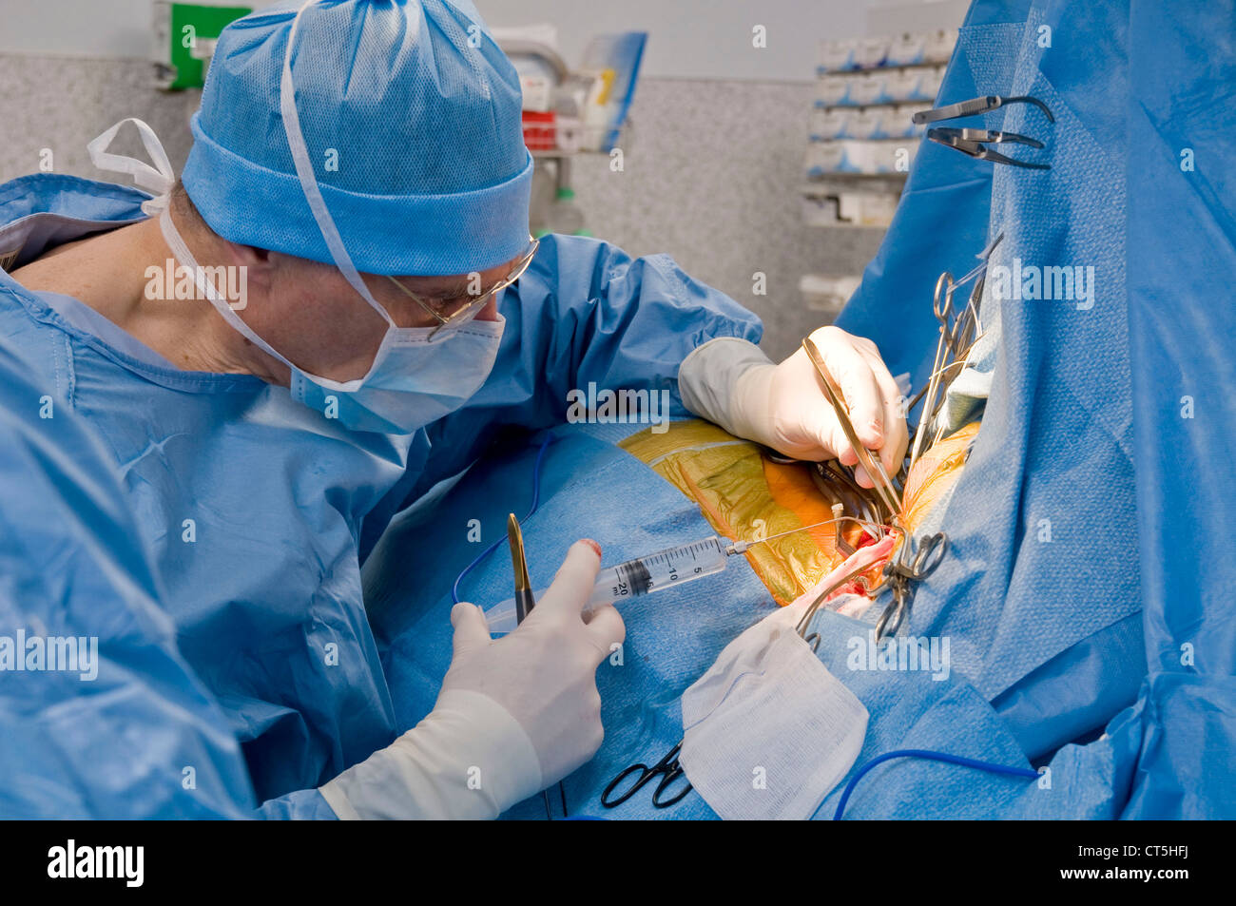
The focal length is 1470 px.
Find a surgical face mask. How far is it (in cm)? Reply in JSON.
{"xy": [392, 372], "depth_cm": 89.2}
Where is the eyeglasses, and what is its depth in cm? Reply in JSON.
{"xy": [473, 303], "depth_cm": 89.7}
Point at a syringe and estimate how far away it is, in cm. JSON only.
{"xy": [651, 572], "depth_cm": 86.5}
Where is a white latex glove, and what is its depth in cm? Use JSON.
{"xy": [497, 712], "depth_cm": 77.1}
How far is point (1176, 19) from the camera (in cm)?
70.5
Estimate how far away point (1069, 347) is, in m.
0.749
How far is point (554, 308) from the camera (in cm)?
104.4
